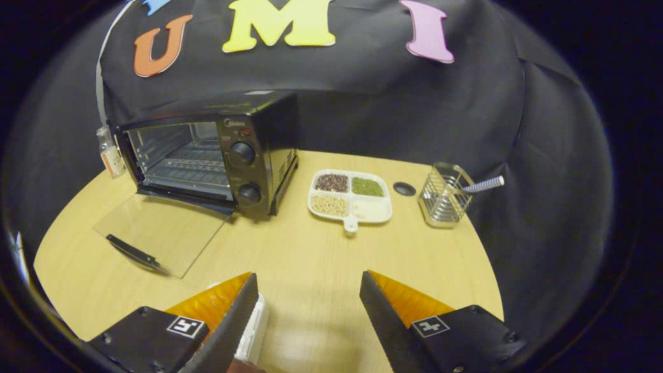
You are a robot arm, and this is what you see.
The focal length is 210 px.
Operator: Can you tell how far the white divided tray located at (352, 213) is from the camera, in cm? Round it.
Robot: Looks like 35 centimetres.
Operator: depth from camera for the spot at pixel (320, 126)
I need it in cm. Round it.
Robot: Depth: 61 centimetres.
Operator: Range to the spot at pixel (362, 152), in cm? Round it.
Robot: 66 centimetres or so.
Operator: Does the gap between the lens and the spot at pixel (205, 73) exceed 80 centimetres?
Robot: No
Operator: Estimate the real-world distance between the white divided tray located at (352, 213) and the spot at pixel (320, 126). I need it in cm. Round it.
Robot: I'd say 38 centimetres.
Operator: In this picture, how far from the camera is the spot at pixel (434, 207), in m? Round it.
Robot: 0.35 metres.
